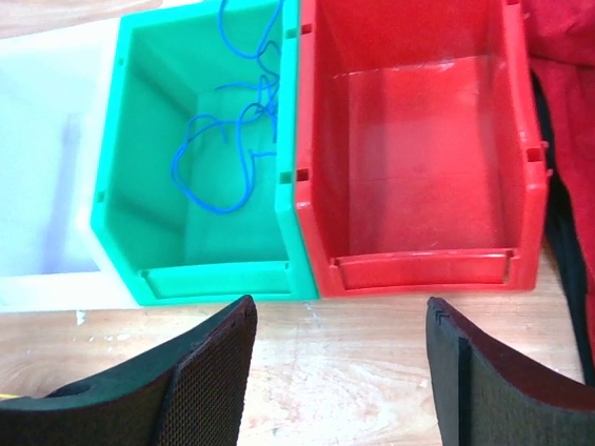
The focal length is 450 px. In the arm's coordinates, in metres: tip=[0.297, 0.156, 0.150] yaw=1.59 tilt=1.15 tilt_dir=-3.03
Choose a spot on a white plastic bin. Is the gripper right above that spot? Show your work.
White plastic bin: at (8, 234)
Where the gripper would land: (399, 341)
Error right in the picture ≈ -0.275 m
Error up in the picture ≈ 0.076 m
Picture right, in the arm's axes = (cos(yaw), sin(yaw)) = (cos(1.59), sin(1.59)) = (-0.019, 1.000)
Picture up, in the arm's axes = (-sin(yaw), cos(yaw)) = (-1.000, -0.019)
Move = error right * picture right + error up * picture up = -0.275 * (-0.019, 1.000) + 0.076 * (-1.000, -0.019) = (-0.071, -0.276) m
New position = tip + move = (0.297, 0.156) + (-0.071, -0.276) = (0.226, -0.120) m
Distance to move = sqrt((-0.071)^2 + (-0.276)^2) = 0.285 m
Lined up (within 0.02 m)? 0.285 >= 0.02, so no
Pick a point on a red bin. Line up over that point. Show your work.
Red bin: at (421, 170)
Where the gripper would land: (399, 341)
Error right in the picture ≈ 0.018 m
Error up in the picture ≈ 0.111 m
Picture right, in the arm's axes = (cos(yaw), sin(yaw)) = (cos(1.59), sin(1.59)) = (-0.019, 1.000)
Picture up, in the arm's axes = (-sin(yaw), cos(yaw)) = (-1.000, -0.019)
Move = error right * picture right + error up * picture up = 0.018 * (-0.019, 1.000) + 0.111 * (-1.000, -0.019) = (-0.111, 0.016) m
New position = tip + move = (0.297, 0.156) + (-0.111, 0.016) = (0.186, 0.172) m
Distance to move = sqrt((-0.111)^2 + 0.016^2) = 0.112 m
Already lined up (within 0.02 m)? 0.112 >= 0.02, so no
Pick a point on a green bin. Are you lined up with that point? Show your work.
Green bin: at (167, 237)
Where the gripper would land: (399, 341)
Error right in the picture ≈ -0.152 m
Error up in the picture ≈ 0.069 m
Picture right, in the arm's axes = (cos(yaw), sin(yaw)) = (cos(1.59), sin(1.59)) = (-0.019, 1.000)
Picture up, in the arm's axes = (-sin(yaw), cos(yaw)) = (-1.000, -0.019)
Move = error right * picture right + error up * picture up = -0.152 * (-0.019, 1.000) + 0.069 * (-1.000, -0.019) = (-0.066, -0.153) m
New position = tip + move = (0.297, 0.156) + (-0.066, -0.153) = (0.231, 0.003) m
Distance to move = sqrt((-0.066)^2 + (-0.153)^2) = 0.167 m
Lined up (within 0.02 m)? 0.167 >= 0.02, so no
